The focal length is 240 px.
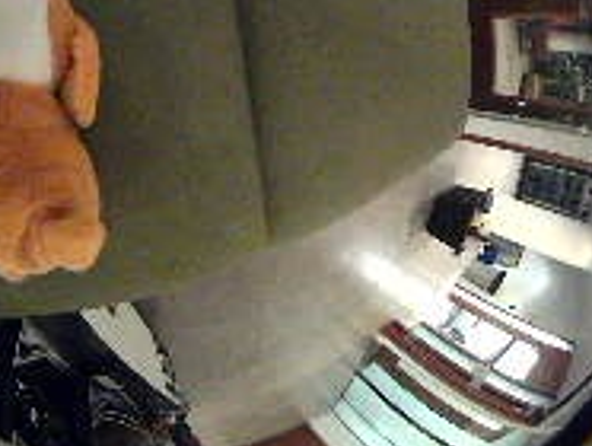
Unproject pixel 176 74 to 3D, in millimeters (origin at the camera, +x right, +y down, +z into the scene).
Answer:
(-88, -102, 136)

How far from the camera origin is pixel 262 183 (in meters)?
0.233

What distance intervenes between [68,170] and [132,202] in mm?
92

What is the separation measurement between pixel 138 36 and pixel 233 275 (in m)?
0.889

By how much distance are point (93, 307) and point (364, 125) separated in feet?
1.205

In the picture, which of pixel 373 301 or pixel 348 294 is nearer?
pixel 348 294

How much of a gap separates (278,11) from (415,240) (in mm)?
1849

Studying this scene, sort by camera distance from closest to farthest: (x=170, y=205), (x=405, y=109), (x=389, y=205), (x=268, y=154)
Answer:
(x=170, y=205)
(x=268, y=154)
(x=405, y=109)
(x=389, y=205)

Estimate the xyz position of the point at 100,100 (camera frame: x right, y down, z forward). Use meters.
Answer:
(-0.137, -0.072, 0.116)

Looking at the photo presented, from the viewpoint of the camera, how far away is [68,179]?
0.084 metres

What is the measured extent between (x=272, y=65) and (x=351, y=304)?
65.02 inches

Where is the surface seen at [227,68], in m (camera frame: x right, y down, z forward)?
(-0.053, -0.117, 0.154)

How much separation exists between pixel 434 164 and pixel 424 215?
37.8 cm

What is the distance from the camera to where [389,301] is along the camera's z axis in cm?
204.4

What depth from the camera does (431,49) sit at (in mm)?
292

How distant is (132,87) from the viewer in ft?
0.407

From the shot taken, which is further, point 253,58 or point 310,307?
point 310,307

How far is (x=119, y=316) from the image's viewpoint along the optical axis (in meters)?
0.520

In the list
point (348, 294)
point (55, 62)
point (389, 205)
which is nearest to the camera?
point (55, 62)

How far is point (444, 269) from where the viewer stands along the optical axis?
8.367 feet

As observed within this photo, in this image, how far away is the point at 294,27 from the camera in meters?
0.162

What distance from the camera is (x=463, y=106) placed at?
1.471ft

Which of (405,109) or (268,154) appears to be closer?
(268,154)
